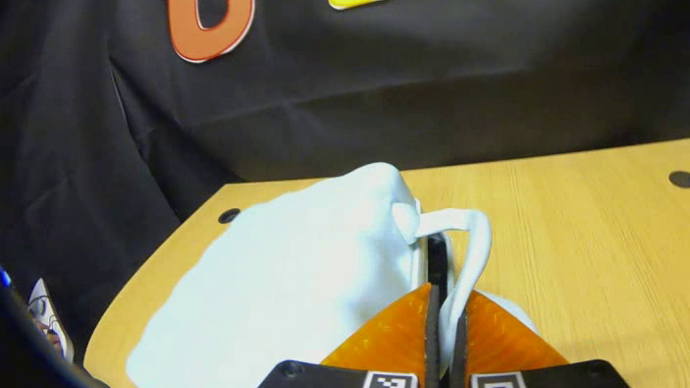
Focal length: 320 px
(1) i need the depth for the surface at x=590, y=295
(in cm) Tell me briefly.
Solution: The camera sees the surface at x=590, y=295 at a depth of 22.1 centimeters.
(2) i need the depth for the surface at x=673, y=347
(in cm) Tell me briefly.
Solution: The camera sees the surface at x=673, y=347 at a depth of 12.3 centimeters.
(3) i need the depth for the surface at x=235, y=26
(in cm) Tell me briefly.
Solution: The camera sees the surface at x=235, y=26 at a depth of 52.7 centimeters.
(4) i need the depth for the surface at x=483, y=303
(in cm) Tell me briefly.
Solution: The camera sees the surface at x=483, y=303 at a depth of 11.7 centimeters.
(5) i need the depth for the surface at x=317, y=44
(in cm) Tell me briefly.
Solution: The camera sees the surface at x=317, y=44 at a depth of 48.3 centimeters.
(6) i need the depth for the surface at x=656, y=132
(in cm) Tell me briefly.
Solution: The camera sees the surface at x=656, y=132 at a depth of 33.4 centimeters.
